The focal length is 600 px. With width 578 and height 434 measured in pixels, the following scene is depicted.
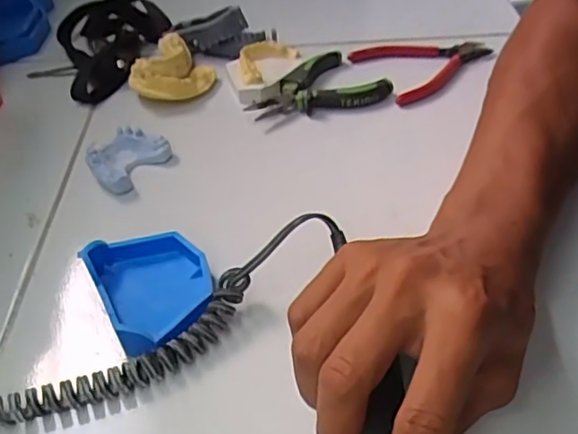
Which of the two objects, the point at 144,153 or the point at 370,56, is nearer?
the point at 144,153

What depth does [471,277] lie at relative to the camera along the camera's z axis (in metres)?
0.260

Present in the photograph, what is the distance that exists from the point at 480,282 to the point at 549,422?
8.8 cm

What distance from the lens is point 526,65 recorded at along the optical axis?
1.296ft

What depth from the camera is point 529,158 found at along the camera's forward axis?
343 mm

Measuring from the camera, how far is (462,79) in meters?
0.498

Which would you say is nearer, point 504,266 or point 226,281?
point 504,266

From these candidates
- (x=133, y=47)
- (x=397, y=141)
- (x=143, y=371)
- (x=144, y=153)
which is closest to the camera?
(x=143, y=371)

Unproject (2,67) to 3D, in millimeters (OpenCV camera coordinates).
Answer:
(-256, -133, 535)

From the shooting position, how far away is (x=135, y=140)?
441 mm

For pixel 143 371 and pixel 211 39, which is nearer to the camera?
pixel 143 371

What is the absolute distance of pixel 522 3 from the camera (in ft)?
6.203

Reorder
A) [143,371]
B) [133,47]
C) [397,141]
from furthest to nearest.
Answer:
[133,47] > [397,141] > [143,371]

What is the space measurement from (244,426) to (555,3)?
34.9 cm

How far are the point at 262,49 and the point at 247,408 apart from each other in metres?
0.318

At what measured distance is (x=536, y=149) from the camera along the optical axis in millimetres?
347

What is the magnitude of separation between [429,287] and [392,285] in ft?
0.051

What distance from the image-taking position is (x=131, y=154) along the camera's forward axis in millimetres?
439

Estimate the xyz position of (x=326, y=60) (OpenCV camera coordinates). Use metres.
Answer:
(0.033, -0.136, 0.521)

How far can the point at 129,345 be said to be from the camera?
0.323 meters

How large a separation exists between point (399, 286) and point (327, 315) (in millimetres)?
35

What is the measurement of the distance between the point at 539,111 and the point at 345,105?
159mm

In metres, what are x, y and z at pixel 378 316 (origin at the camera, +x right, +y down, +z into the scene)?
(0.038, 0.042, 0.255)
